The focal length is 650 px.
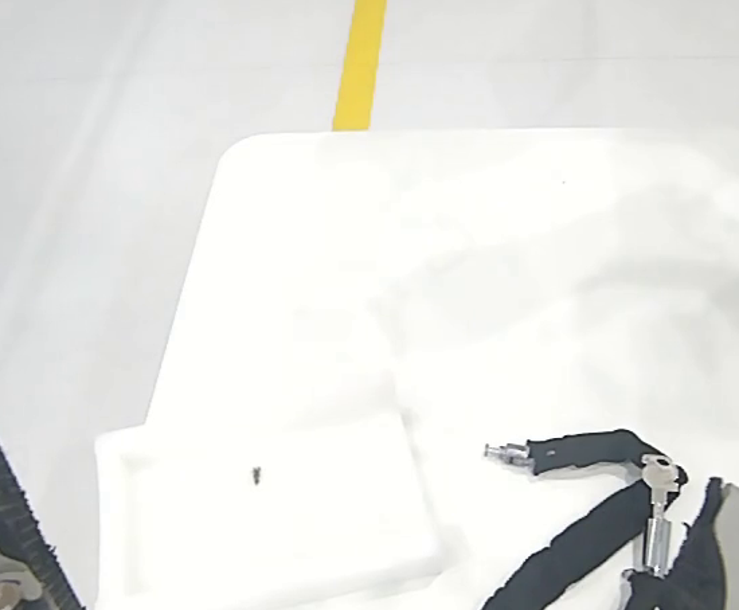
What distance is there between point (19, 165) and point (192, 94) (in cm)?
54.0

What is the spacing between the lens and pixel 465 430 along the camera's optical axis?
21.15 inches

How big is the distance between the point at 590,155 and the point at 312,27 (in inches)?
64.79

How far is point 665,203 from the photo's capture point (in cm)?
67.7

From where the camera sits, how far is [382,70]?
2024 millimetres

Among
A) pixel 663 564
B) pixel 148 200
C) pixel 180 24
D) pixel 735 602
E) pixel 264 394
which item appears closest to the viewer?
pixel 735 602

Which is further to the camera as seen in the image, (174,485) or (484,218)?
(484,218)

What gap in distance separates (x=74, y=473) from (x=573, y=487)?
1.086m

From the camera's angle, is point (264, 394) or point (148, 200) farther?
point (148, 200)

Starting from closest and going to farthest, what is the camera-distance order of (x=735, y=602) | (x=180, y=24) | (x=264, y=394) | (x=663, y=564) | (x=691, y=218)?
(x=735, y=602) < (x=663, y=564) < (x=264, y=394) < (x=691, y=218) < (x=180, y=24)

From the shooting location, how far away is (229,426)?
525mm

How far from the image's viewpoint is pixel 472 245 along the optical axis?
665 millimetres

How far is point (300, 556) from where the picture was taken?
464mm

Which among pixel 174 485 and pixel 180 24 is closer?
pixel 174 485

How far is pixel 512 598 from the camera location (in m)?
0.427

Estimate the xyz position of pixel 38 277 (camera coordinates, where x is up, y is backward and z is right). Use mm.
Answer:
(73, -1604, -825)

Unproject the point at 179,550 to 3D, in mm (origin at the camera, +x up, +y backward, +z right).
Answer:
(-188, -470, -148)

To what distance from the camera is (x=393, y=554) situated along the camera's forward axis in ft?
1.457

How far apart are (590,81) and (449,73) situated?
0.385 m

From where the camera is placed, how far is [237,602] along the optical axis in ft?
1.426

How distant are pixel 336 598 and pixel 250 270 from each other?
346 millimetres

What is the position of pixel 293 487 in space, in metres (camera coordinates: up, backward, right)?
(-0.145, -0.502, -0.061)

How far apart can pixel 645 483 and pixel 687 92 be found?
164.1 cm
